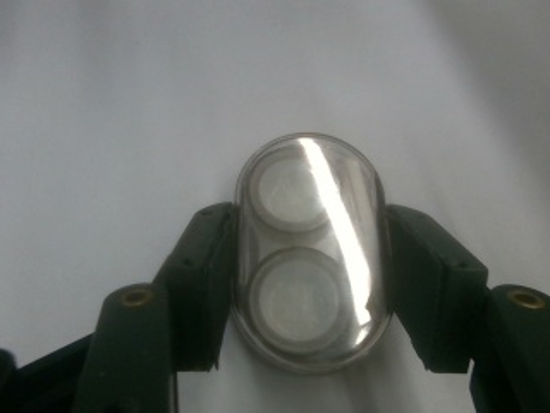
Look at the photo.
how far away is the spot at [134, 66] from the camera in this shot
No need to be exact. around 14 cm
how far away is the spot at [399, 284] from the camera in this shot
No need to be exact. around 8 cm
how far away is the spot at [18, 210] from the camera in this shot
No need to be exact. around 12 cm
